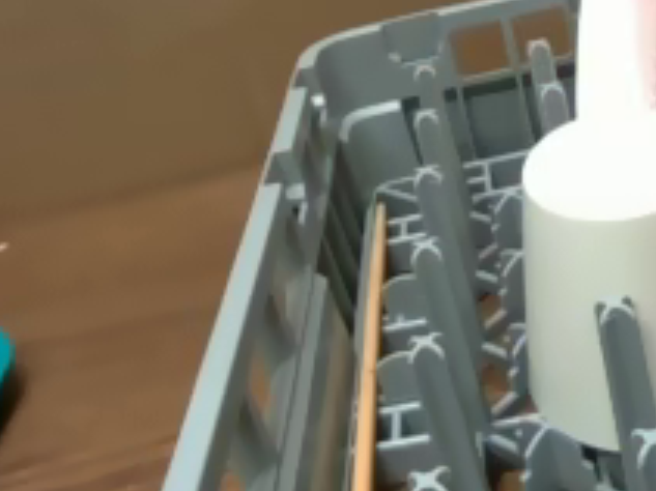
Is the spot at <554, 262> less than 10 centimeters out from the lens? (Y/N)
N

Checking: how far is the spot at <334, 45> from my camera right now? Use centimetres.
approx. 50 centimeters

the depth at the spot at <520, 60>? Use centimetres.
approx. 50 centimeters

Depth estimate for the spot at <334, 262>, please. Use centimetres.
approx. 43 centimeters

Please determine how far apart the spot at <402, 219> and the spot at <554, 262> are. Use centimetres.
approx. 23 centimeters

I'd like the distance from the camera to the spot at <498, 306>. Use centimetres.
approx. 44 centimeters

